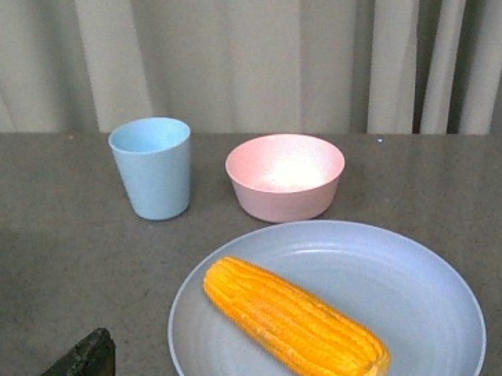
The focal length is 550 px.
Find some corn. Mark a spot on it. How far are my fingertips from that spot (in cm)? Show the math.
Where the fingertips would meet: at (338, 341), depth ≈ 10.0 cm
Corn: at (311, 336), depth ≈ 36.2 cm
Ahead = object depth − fingertip depth = 36.2 − 10.0 = 26.2 cm
Right of the fingertips ≈ 0.3 cm
Down from the fingertips ≈ 5.5 cm
Distance = √(ahead² + right² + down²) = √(26.2² + 0.3² + 5.5²) = 26.8 cm
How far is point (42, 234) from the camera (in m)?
0.544
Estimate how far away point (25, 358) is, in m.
0.407
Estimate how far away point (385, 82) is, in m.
0.674
